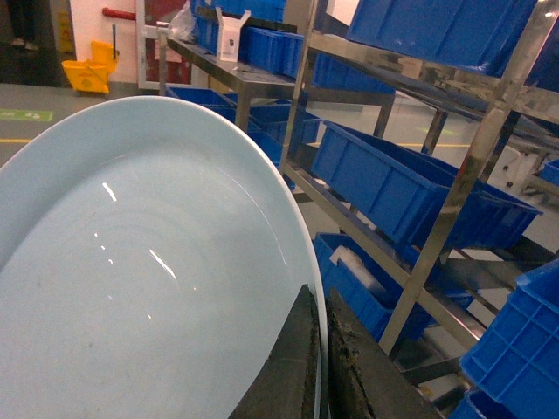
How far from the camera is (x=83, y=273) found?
0.463 ft

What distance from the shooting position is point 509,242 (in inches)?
49.98

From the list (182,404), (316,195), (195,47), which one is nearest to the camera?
(182,404)

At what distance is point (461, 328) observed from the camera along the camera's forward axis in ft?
2.28

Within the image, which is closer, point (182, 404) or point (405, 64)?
point (182, 404)

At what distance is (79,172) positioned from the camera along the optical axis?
15.1 cm

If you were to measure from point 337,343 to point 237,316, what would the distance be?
48mm

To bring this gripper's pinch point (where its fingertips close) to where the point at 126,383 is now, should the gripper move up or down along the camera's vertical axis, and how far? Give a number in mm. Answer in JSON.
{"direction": "down", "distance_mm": 35}

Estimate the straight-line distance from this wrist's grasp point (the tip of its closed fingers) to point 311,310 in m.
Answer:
0.02

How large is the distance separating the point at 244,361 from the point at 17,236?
4.54 inches

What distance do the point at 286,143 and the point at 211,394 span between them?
1161mm

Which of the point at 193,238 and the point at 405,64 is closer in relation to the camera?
the point at 193,238

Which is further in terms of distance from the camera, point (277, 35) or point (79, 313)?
point (277, 35)

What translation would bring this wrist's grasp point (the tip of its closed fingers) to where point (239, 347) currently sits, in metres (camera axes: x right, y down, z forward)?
(-0.024, 0.019, 0.011)

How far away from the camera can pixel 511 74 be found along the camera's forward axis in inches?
22.75

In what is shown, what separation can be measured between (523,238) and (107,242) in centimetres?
149.2

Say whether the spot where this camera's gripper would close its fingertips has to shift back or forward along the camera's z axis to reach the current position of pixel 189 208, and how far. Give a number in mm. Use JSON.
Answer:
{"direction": "forward", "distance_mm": 34}

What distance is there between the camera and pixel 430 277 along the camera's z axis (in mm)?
758

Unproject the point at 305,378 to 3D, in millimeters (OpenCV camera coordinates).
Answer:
(4, 31, 67)

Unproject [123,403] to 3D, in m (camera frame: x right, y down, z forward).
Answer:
(-0.055, 0.064, 0.119)

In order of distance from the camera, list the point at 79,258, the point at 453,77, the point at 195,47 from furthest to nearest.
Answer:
the point at 195,47 > the point at 453,77 > the point at 79,258

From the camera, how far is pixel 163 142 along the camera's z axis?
140 mm

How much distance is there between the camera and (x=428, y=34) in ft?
2.52

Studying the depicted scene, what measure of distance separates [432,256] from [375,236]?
0.19m

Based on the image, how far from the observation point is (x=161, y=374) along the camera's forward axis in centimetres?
11.8

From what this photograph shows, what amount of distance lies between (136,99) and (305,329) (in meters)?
0.11

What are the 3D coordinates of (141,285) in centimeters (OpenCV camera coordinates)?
(-5.5, 2.6, 13.3)
